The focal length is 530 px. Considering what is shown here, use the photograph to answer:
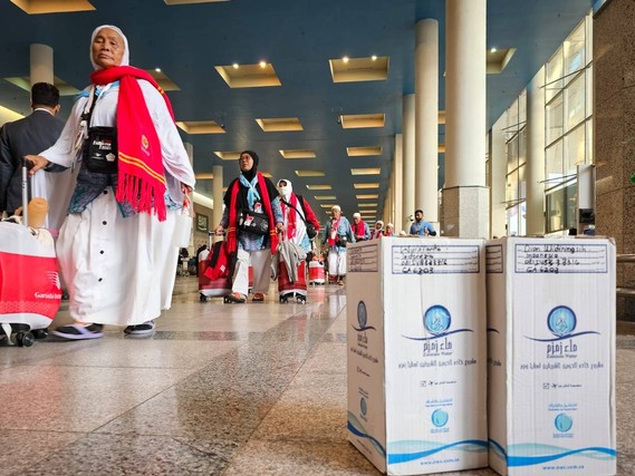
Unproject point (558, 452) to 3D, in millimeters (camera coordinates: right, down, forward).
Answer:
(601, 535, 1347)

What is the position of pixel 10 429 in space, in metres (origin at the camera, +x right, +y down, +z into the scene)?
(-1.00, 0.62, 1.70)

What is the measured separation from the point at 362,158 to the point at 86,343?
94.2 ft

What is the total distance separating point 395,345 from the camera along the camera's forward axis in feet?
4.39

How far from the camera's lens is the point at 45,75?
1467 cm

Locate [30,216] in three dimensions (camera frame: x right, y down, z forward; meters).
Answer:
(-1.94, -0.14, 3.55)

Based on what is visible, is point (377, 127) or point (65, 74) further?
point (377, 127)

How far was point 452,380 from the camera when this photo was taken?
138 centimetres

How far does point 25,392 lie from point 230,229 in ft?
17.1

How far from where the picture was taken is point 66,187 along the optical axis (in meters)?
4.35

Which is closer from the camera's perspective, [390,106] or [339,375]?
[339,375]

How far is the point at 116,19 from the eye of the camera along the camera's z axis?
527 inches

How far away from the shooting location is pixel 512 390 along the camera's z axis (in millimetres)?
1332

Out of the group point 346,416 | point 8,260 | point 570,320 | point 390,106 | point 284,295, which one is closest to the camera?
point 570,320

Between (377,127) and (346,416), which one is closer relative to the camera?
(346,416)

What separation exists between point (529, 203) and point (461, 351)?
20138mm

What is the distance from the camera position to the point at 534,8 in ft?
44.7

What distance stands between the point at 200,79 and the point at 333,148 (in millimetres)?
11606

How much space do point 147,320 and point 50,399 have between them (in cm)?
179

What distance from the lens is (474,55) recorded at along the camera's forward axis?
9.81 metres

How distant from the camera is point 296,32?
1458cm

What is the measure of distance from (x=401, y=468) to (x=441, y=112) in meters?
23.3

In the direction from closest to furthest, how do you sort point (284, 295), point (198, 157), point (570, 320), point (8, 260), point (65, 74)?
point (570, 320) → point (8, 260) → point (284, 295) → point (65, 74) → point (198, 157)
